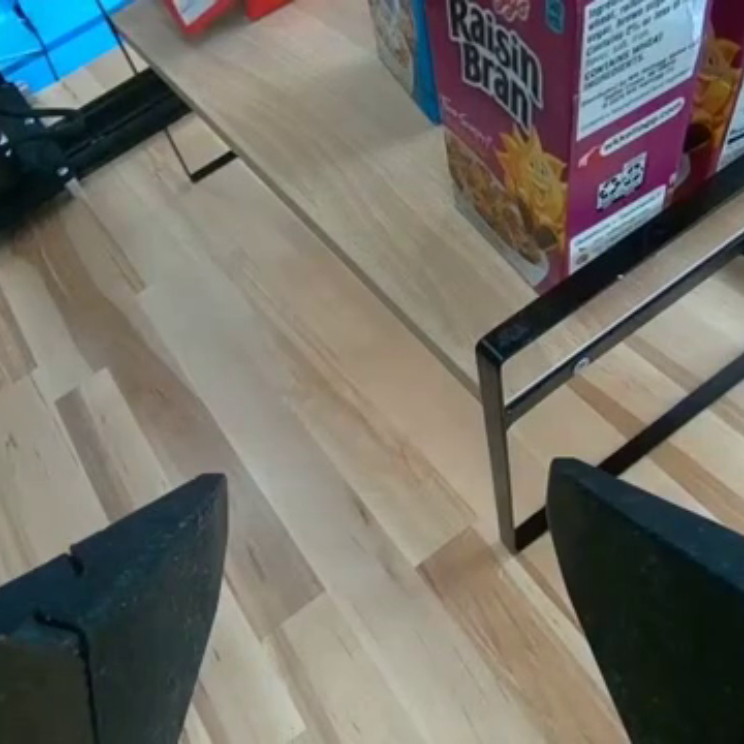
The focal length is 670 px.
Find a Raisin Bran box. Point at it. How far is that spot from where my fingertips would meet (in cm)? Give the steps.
Where the fingertips would meet: at (388, 486), depth ≈ 10.9 cm
Raisin Bran box: at (565, 73), depth ≈ 15.9 cm
Forward = object depth - fingertip depth = 15.9 - 10.9 = 5.0 cm
Right of the fingertips ≈ 4.7 cm
Down from the fingertips ≈ -9.0 cm
Straight-line distance = √(forward² + right² + down²) = √(5.0² + 4.7² + (-9.0)²) = 11.3 cm
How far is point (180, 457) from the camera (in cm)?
42.5
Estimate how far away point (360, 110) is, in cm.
33.2
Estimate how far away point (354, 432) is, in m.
0.404
